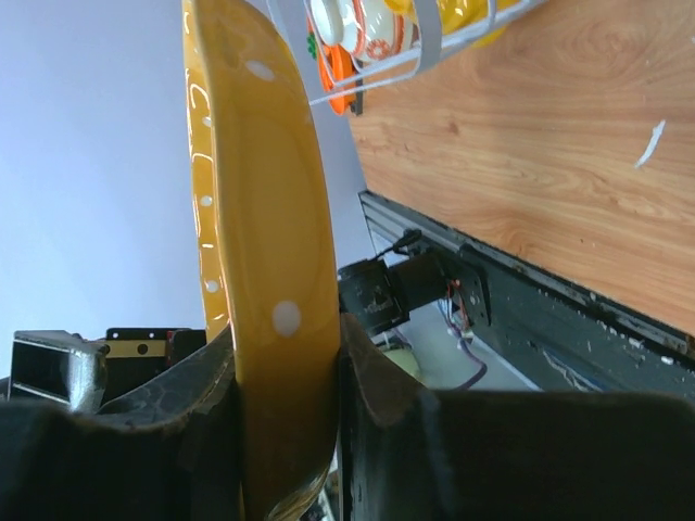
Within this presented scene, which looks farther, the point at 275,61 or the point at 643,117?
the point at 643,117

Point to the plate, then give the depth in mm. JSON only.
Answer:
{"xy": [260, 217], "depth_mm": 92}

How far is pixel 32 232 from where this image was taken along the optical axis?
712 mm

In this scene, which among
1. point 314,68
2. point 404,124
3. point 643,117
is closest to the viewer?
point 643,117

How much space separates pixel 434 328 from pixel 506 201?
0.315 m

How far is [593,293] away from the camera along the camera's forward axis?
353mm

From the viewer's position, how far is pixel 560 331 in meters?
0.403

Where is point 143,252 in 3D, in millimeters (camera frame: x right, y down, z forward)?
(-346, -14, 770)

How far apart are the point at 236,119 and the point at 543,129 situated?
29.3cm

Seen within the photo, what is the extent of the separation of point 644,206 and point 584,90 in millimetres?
76

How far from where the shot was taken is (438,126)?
474 millimetres

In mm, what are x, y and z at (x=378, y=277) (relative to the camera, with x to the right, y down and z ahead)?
(35, 19, 536)

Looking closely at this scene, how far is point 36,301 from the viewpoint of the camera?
747 millimetres

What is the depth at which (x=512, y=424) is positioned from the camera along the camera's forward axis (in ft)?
0.109

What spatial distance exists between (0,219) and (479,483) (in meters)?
0.868

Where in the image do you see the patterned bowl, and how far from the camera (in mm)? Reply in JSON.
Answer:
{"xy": [374, 33], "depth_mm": 386}

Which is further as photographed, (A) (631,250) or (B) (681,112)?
(A) (631,250)

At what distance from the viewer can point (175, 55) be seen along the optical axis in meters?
0.692

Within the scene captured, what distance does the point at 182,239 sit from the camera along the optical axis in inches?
30.73
